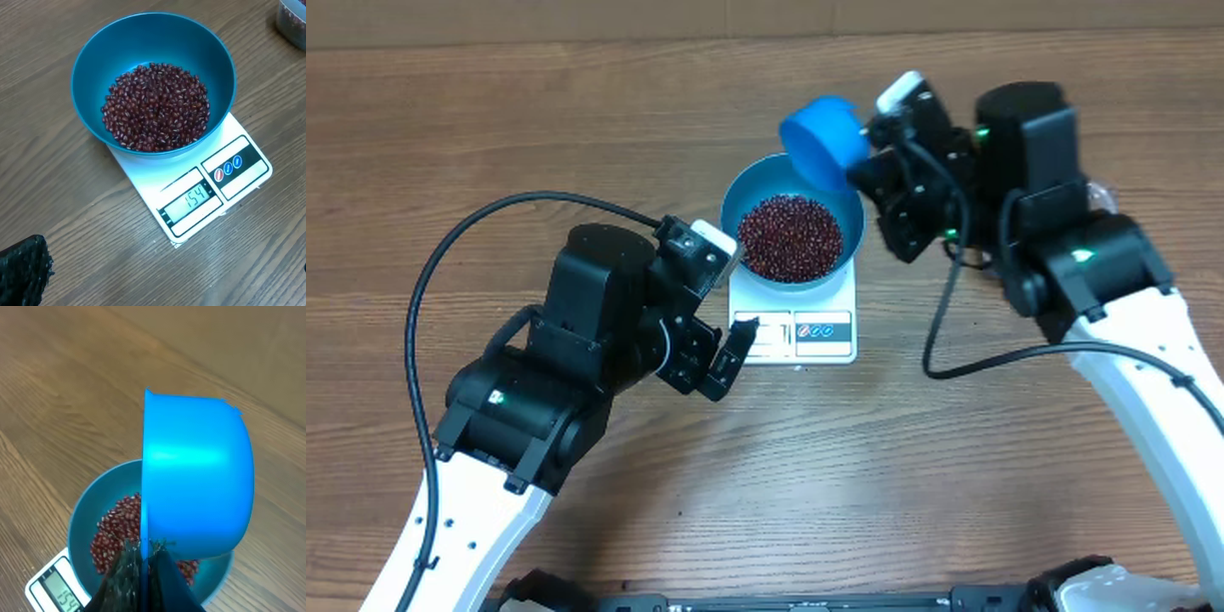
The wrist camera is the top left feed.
(1) Determine the lateral and vertical displacement of the end effector required to align it with the bowl at (166, 38) in the gripper frame. Use centimetres. Count right and up as positive.
Solution: -2.1, +5.1
(2) What side-to-side motion aligns the claw with the scale at (239, 174) (centimetres)? Count right as positive.
Solution: +6.6
(3) Quick check: fingertips to the bowl at (166, 38), along the approach axis, how far (centimetres)?
Solution: 28.7
(4) In the approach direction, what's the distance between the fingertips and the scale at (239, 174) (centimetres)?
Solution: 22.0
